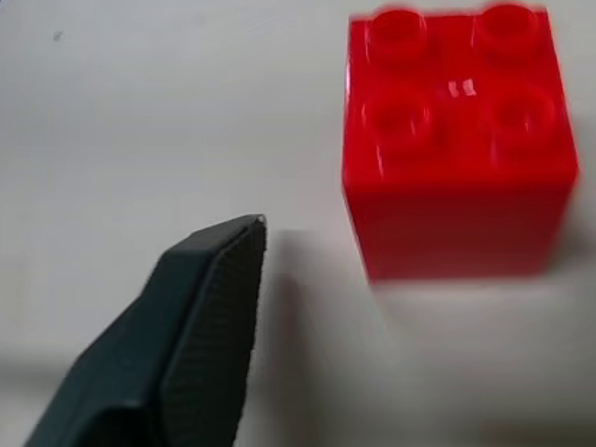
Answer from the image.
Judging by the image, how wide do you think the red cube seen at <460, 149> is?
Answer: about 3.2 centimetres
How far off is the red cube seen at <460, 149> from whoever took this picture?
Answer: about 8.0 centimetres
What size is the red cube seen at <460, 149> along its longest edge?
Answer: about 4.5 centimetres
